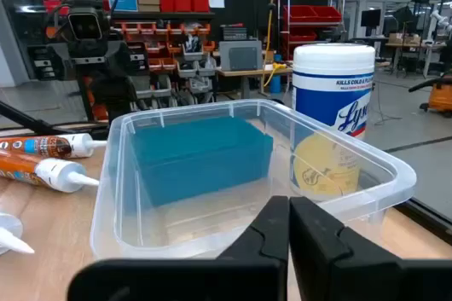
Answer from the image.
To be centred horizontally in the shot, must the white nozzle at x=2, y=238 move to the right or to the left? right
Quick check: if the gripper pushes 7cm straight ahead, do the fingertips go beyond the white nozzle? (Y/N) N
To land on the Gorilla sealant tube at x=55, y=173, should the white nozzle move up or down on screen? up
Moving the gripper left: does that take it away from the Gorilla sealant tube? (Y/N) N
